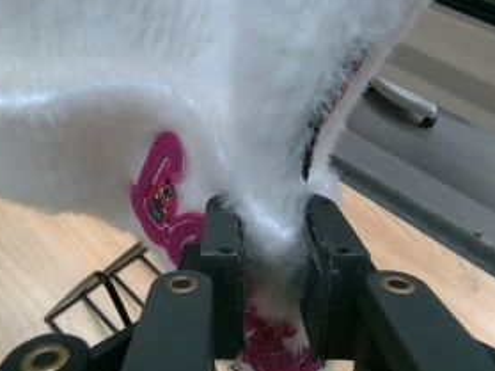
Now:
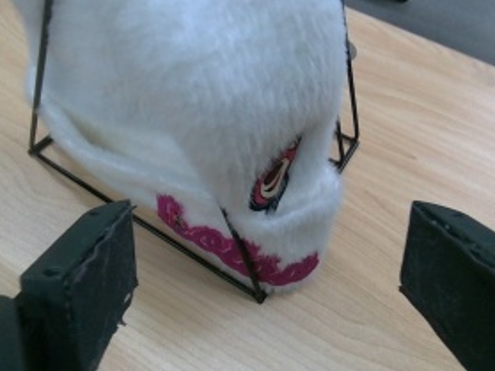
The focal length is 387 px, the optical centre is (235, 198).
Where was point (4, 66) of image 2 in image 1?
[43, 223]
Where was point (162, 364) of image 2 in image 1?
out of view
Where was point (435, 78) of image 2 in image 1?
[422, 277]
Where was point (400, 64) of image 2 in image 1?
[391, 258]
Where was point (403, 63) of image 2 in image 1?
[394, 256]
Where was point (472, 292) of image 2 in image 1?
on the gripper
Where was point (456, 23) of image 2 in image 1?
[476, 155]
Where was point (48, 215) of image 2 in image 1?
out of view
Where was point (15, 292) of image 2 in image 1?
out of view
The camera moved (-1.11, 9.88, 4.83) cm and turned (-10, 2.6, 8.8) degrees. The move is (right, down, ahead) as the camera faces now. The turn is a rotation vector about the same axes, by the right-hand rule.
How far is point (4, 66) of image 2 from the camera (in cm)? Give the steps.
Match in image 1: (43, 223)
Lens distortion: small
Corrected for the turn = (43, 223) rotated by (10, -2.6, -8.8) degrees = (22, 186)
Shift in y = 186 - 66 = 120 px
Pixels from centre = 186 - 198 = -12 px
Depth = (focal length * move down - pixels from centre * move ahead) / shift = (387 * 9.88 - (-12) * 4.83) / 120 = (3823.56 - (-57.96)) / 120 = 3881.52 / 120 = 32.3 cm
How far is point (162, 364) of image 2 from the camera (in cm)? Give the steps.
Match in image 1: out of view, so can't triangulate
Depth ~ 20.4 cm
